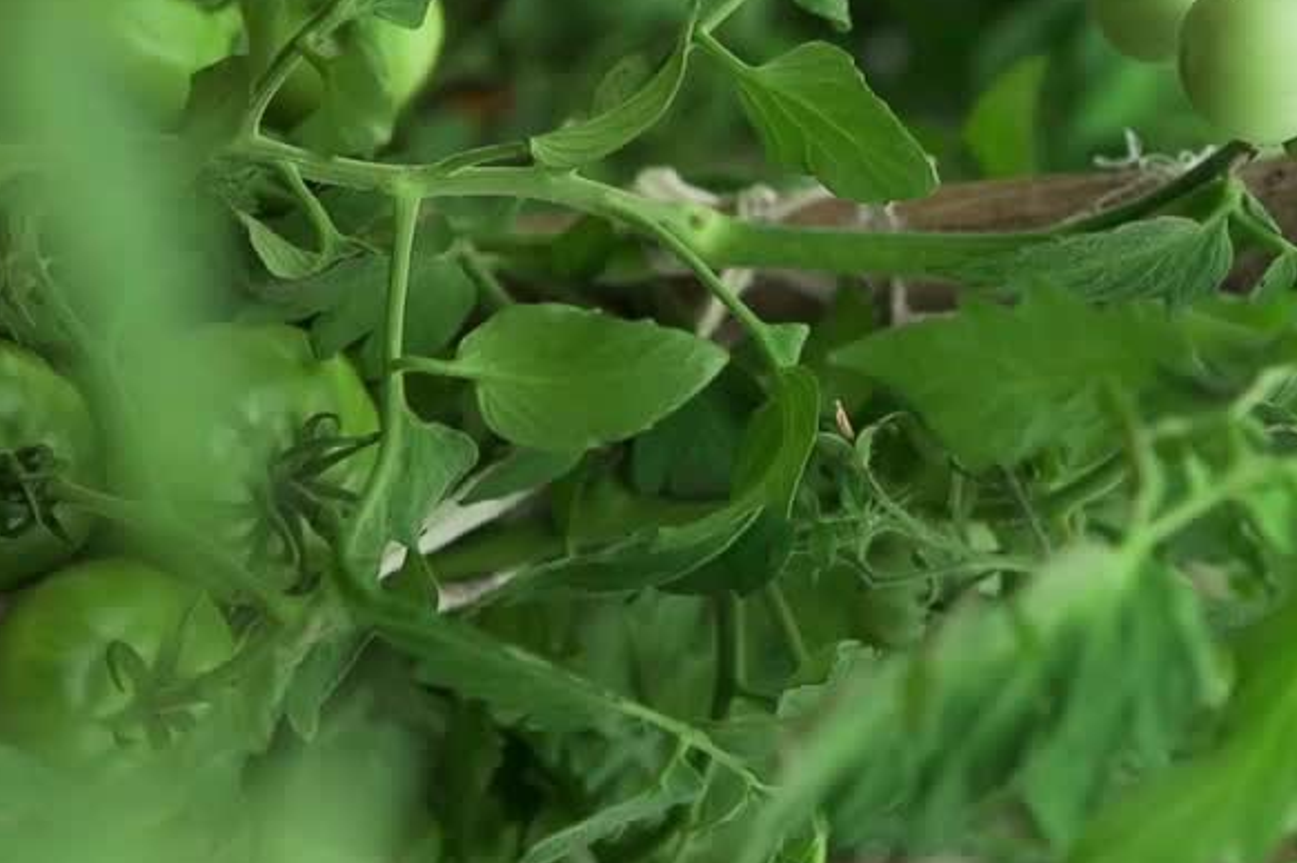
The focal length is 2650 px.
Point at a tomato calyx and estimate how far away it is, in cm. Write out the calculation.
Location: (310, 492)
Endpoints: (288, 588), (334, 414)
Span in pixels = sqrt((334 - 288)^2 + (588 - 414)^2) = 180 px
Physical span ≈ 3.5 cm
Distance = focal length * physical span / span in pixels = 2650 * 3.5 / 180 = 51.5 cm
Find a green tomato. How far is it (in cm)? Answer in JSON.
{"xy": [101, 663], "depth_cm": 51.2}
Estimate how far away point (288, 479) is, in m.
0.51
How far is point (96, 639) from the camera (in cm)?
51.3
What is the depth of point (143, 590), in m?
0.52
